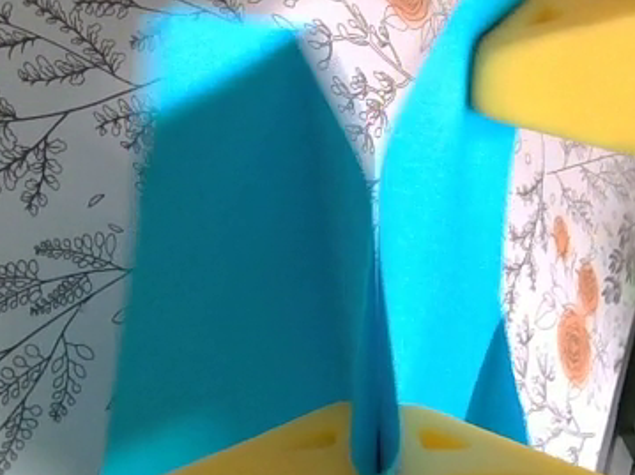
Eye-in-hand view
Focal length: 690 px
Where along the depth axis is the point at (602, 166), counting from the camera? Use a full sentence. From the viewpoint of this photo, the point at (602, 166) is 418 millimeters away.
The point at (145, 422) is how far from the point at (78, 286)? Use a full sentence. Going straight from the point at (78, 286) to the point at (145, 422) covers 33 millimeters.
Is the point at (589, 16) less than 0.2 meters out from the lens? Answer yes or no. yes
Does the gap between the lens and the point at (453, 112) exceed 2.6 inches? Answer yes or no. yes
